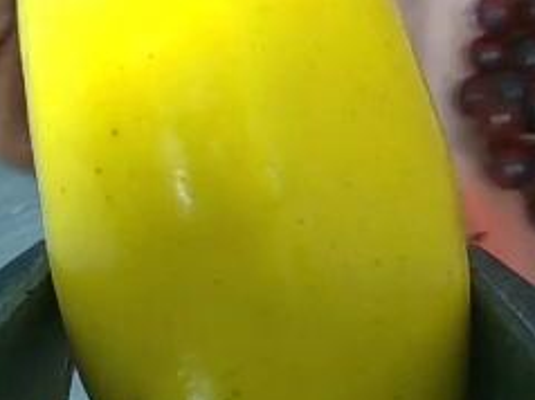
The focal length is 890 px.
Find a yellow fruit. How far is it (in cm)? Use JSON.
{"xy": [257, 241], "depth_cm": 10.2}
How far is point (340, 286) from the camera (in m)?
0.104
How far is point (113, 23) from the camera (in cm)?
10.7
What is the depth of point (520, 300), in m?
0.112
